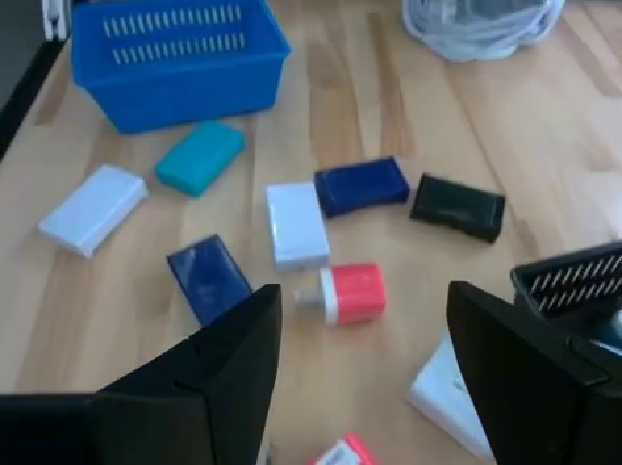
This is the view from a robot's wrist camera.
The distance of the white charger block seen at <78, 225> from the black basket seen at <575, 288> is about 30.4 cm.
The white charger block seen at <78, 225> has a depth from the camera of 26.5 cm.
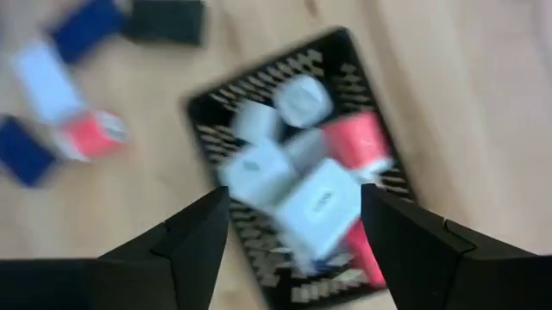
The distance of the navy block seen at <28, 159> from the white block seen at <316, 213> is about 24.4 cm.
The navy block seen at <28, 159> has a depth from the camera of 23.3 cm.
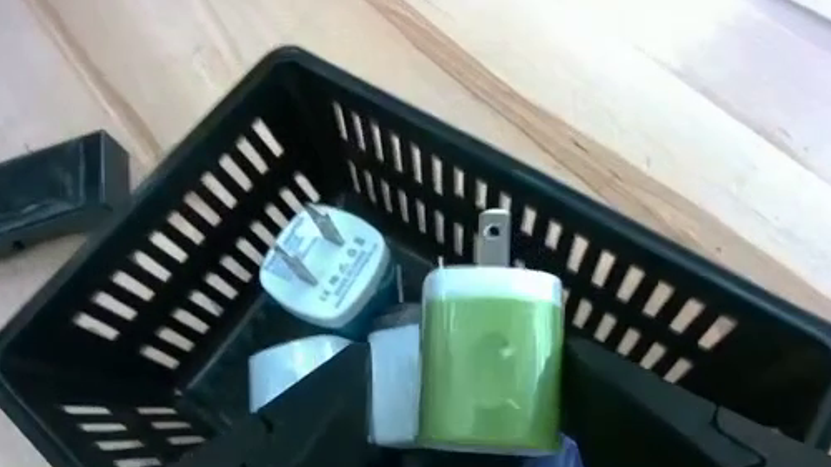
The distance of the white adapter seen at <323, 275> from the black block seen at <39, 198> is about 12.6 cm.
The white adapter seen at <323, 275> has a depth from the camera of 14.2 cm.
